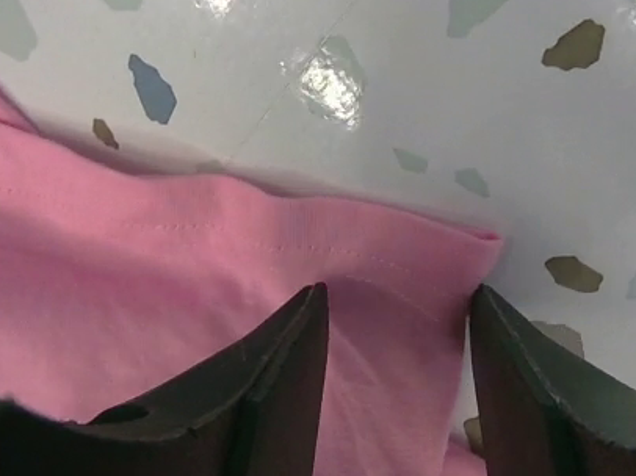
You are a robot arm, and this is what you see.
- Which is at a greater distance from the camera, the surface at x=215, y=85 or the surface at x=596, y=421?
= surface at x=215, y=85
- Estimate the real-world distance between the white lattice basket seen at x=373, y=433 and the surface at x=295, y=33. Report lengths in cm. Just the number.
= not visible
